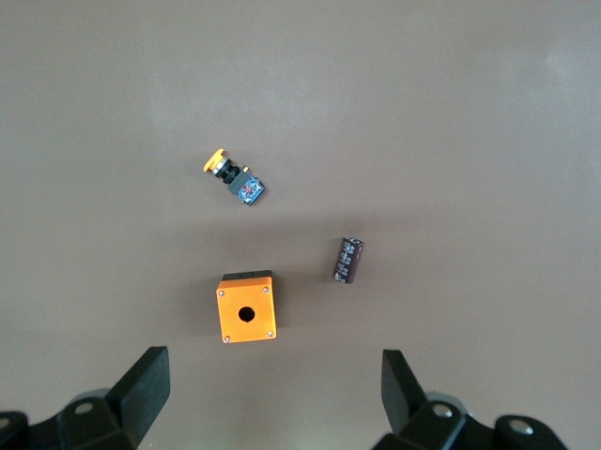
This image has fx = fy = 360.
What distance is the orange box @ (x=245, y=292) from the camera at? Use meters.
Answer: 0.474
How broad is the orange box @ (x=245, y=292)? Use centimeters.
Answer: 7.3
